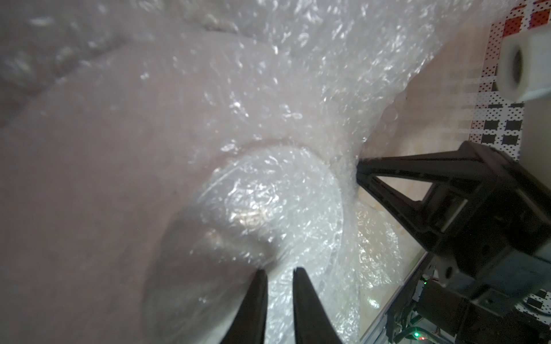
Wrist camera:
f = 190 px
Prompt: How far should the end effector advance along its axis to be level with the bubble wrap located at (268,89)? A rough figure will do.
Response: 3 cm

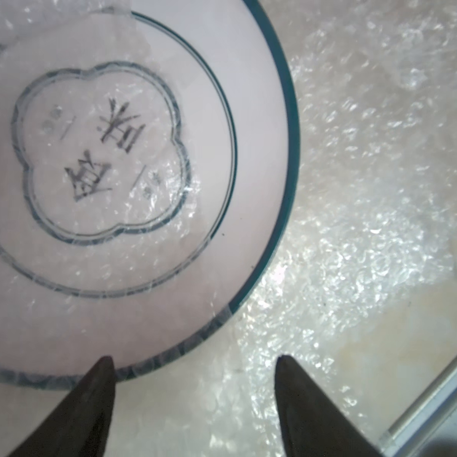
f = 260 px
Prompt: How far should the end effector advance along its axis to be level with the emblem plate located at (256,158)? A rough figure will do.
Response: 7 cm

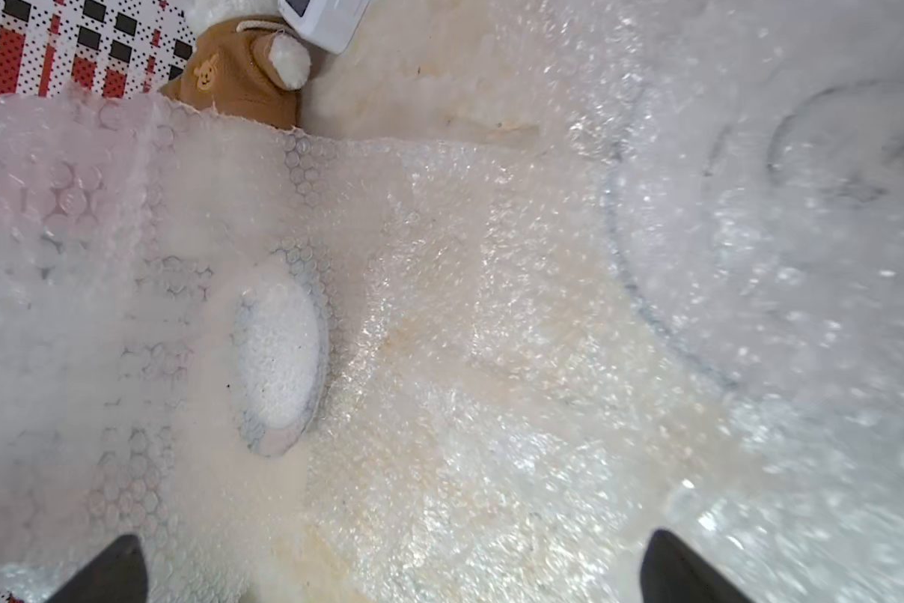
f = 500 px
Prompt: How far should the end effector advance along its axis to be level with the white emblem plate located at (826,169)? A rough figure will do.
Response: 13 cm

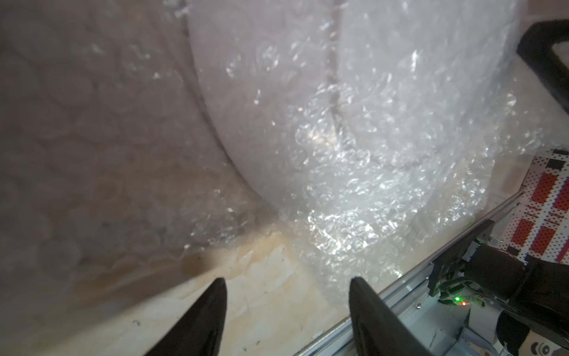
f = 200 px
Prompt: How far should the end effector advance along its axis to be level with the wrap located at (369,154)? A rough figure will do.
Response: 4 cm

